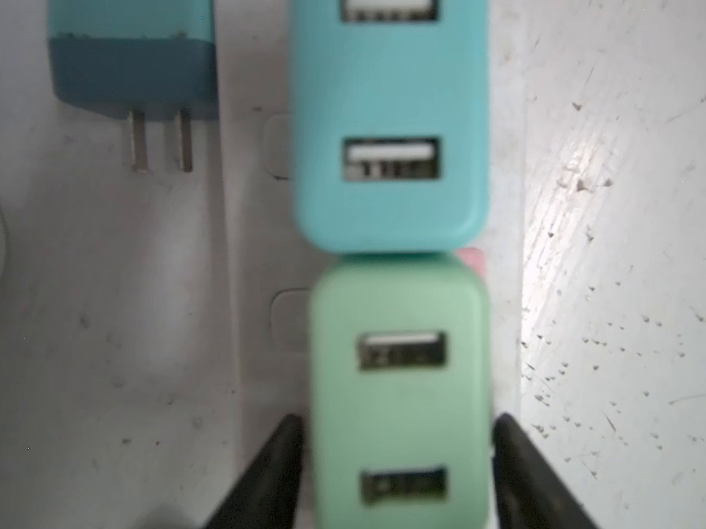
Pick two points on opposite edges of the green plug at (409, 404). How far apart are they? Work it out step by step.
Physical span ≈ 2.5 cm
Edge pixels: (310, 404), (491, 404)
Span in pixels = 491 - 310 = 181 px
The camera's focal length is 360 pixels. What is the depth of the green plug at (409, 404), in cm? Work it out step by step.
Depth = focal length · physical span / span in pixels = 360 · 2.5 / 181 = 5.0 cm
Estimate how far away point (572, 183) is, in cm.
12.6
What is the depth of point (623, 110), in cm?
12.5
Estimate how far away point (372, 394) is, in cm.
5.0
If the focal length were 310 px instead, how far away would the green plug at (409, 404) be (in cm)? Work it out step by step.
Depth = focal length · physical span / span in pixels = 310 · 2.5 / 181 = 4.3 cm
